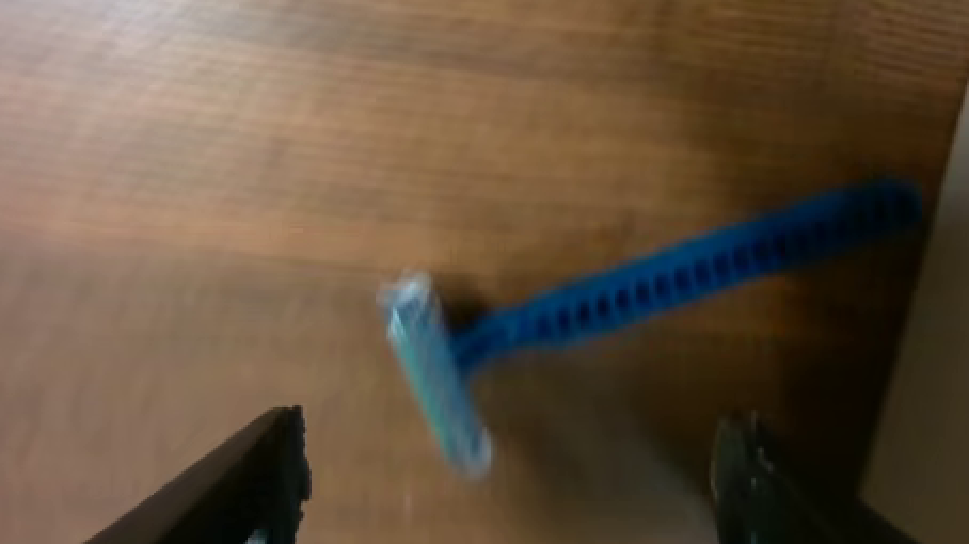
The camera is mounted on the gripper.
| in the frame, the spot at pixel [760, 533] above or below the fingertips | below |
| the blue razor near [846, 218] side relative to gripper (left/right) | right |
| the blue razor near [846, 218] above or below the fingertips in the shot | above |
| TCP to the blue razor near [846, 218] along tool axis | 6.6 cm |
